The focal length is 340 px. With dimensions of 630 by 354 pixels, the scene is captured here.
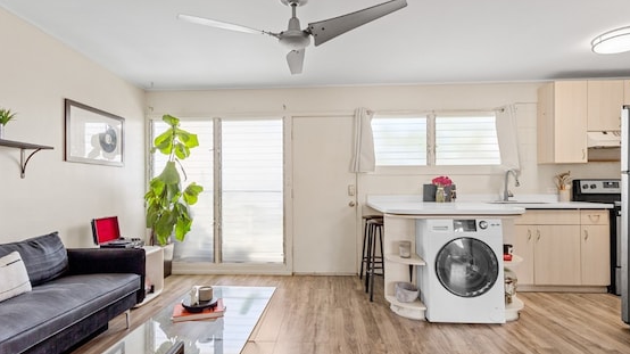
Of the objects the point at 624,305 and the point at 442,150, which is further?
the point at 442,150

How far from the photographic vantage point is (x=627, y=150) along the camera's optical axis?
8.74 feet

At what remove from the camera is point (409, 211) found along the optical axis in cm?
290

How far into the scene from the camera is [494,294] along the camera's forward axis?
2.85 m

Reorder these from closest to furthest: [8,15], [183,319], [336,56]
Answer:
[183,319] → [8,15] → [336,56]

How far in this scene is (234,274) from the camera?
4476mm

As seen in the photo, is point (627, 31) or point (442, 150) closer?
point (627, 31)

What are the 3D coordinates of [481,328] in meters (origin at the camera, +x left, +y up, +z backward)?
(-1.37, -1.25, -2.80)

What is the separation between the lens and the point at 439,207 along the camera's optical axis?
10.0ft

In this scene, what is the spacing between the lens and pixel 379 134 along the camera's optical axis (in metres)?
4.51

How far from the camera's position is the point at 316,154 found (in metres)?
4.54

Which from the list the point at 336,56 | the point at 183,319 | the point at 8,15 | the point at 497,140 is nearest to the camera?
the point at 183,319

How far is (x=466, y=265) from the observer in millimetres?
2909

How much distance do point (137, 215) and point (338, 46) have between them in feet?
10.9

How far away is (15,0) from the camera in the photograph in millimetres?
2454

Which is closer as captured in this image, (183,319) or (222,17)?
(183,319)

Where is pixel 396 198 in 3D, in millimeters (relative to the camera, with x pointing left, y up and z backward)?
(-1053, -283, -4436)

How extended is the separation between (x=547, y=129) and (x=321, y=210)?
2.92 meters

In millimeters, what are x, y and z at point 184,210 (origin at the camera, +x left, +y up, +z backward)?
(1582, -401, -4077)

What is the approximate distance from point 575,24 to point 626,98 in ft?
5.60

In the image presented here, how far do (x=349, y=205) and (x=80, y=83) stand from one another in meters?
3.30

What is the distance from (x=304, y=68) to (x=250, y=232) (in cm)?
223

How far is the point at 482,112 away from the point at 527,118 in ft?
1.81
